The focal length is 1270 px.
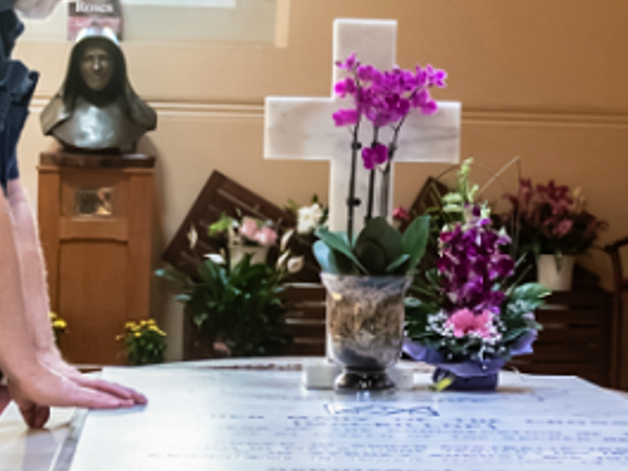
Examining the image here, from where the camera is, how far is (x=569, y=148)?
6.00m

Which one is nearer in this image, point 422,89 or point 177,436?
point 177,436

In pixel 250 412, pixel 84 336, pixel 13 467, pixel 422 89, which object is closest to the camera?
pixel 13 467

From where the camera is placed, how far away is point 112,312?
5.39 metres

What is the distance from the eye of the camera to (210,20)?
597 centimetres

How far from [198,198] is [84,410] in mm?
3950

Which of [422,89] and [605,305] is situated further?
[605,305]

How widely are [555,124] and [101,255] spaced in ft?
7.25

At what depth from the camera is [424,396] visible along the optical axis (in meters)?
2.06

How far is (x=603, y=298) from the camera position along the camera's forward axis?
5582 millimetres

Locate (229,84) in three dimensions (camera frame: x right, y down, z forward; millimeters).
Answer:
(-388, -693, 5857)

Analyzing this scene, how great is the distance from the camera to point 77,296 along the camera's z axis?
17.6 feet

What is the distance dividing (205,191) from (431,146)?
3321 millimetres

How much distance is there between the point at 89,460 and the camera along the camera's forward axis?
144cm

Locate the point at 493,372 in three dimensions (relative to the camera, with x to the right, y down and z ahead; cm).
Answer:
(30, 23, 215)

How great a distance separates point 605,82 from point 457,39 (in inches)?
28.8

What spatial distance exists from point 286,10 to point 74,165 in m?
1.29

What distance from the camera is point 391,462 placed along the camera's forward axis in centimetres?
145

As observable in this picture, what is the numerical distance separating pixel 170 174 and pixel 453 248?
380 cm

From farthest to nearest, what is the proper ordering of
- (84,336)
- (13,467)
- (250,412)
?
(84,336) → (250,412) → (13,467)

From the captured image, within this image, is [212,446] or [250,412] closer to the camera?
[212,446]

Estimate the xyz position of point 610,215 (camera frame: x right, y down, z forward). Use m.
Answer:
(1.40, -0.10, 6.01)

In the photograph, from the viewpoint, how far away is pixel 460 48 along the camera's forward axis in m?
5.95
